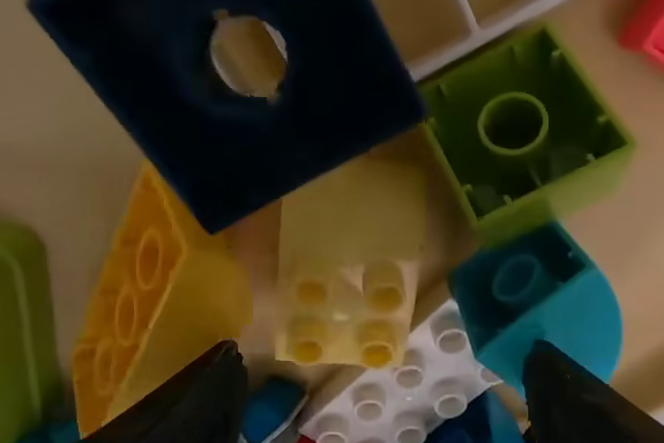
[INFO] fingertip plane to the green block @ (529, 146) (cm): 1.2
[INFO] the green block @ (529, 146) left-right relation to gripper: right
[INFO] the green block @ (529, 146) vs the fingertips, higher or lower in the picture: higher
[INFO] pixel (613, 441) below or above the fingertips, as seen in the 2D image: below
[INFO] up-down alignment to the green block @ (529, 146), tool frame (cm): up 4.4
